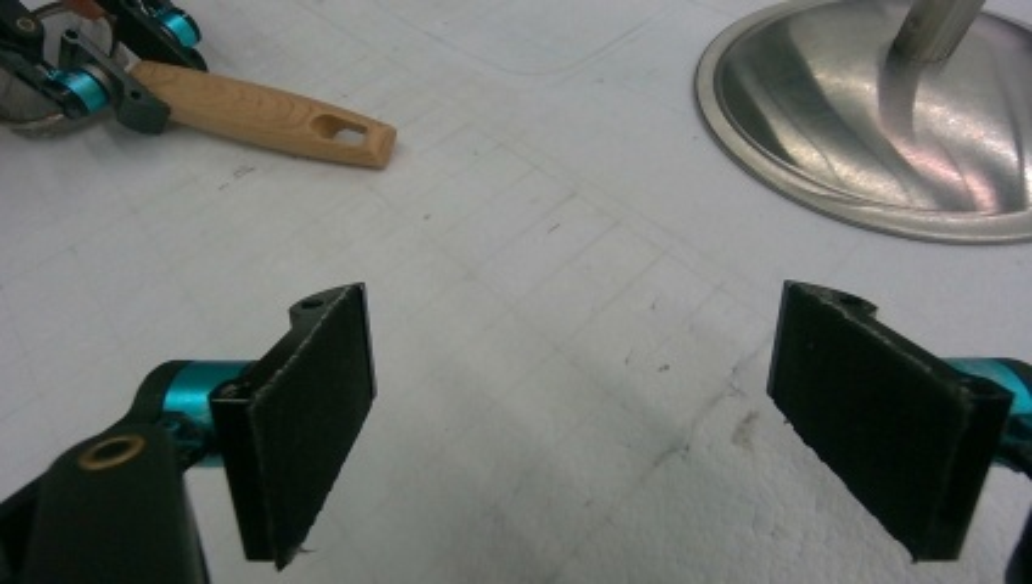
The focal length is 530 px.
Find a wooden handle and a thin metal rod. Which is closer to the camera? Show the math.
Wooden handle: pixel (256, 115), depth ~ 20.6 cm
Thin metal rod: pixel (933, 45), depth ~ 17.9 cm
Compare the depths: 17.9 < 20.6
Answer: thin metal rod
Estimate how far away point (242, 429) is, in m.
0.06
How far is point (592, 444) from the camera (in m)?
0.13
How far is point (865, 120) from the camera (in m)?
0.18
